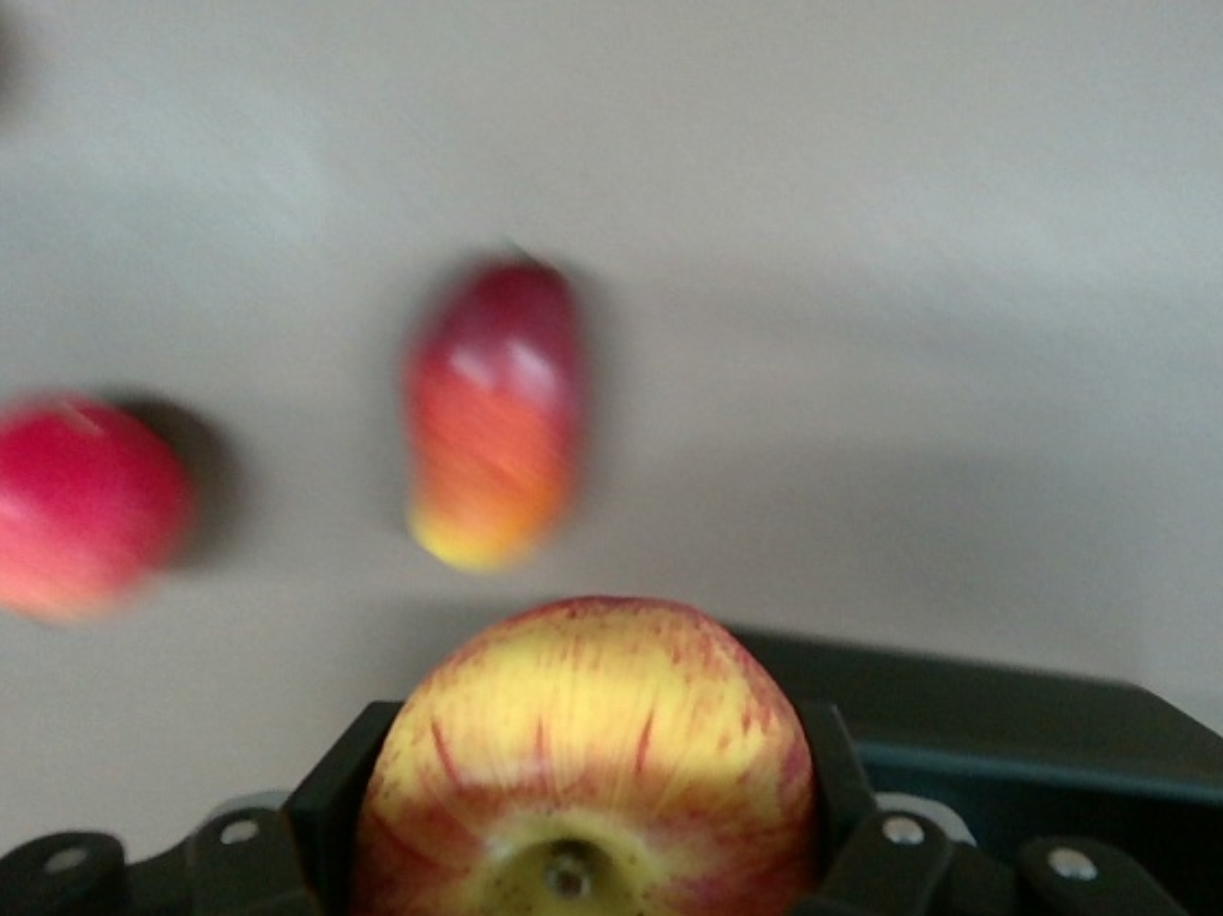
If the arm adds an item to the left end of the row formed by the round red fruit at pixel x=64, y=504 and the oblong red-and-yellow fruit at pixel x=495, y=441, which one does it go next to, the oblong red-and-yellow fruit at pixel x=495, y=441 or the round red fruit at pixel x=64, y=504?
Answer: The round red fruit
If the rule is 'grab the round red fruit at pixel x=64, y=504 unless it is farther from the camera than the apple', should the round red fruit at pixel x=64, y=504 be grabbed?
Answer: No
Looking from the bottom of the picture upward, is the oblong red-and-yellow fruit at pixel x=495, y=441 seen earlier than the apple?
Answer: No
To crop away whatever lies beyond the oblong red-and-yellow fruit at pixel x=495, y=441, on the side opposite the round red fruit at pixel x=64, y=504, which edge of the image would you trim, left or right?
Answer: Right
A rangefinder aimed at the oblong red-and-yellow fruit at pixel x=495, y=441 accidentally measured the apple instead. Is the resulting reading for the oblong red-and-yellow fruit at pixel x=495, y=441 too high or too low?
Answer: Too low
